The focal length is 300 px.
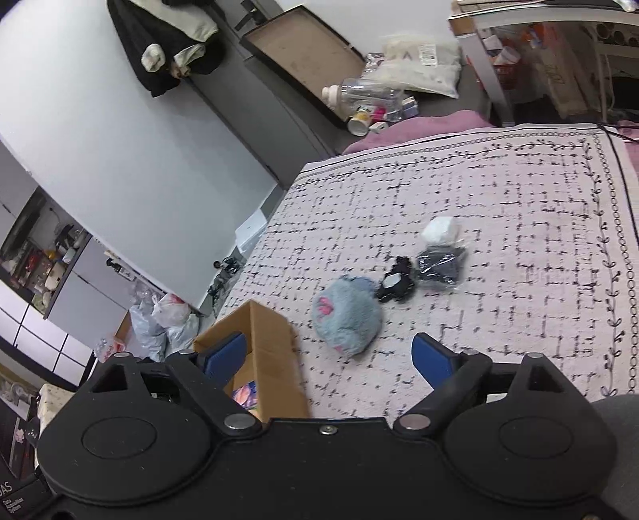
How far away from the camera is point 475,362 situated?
8.2 cm

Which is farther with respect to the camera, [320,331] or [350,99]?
[350,99]

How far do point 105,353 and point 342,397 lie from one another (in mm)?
2447

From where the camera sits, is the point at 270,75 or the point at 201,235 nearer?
the point at 270,75

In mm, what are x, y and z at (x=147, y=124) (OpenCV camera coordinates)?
(-911, -704, 1186)

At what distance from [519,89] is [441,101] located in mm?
267

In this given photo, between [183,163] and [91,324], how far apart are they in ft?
5.607

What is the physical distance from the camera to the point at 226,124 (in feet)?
4.970

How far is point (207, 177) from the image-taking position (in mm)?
1480

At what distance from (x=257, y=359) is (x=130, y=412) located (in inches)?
12.24

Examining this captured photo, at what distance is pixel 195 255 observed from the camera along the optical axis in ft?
4.841

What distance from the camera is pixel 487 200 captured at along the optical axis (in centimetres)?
38.4

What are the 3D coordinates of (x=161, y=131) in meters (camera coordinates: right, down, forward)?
(-0.856, -0.681, 1.251)

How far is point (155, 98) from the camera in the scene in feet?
3.855

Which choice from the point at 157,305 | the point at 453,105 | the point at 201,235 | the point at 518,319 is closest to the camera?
the point at 518,319

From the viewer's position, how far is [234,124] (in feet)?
4.958

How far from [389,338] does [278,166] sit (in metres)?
1.544

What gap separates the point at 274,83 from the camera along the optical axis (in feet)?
2.361

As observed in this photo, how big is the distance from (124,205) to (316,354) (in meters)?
1.294

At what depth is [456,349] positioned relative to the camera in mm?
300

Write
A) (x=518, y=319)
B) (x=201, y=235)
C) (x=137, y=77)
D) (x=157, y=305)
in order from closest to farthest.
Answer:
(x=518, y=319) → (x=137, y=77) → (x=157, y=305) → (x=201, y=235)

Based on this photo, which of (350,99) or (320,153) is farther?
(320,153)

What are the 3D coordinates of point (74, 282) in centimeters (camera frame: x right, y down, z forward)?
(-207.8, 15.1, 178.1)
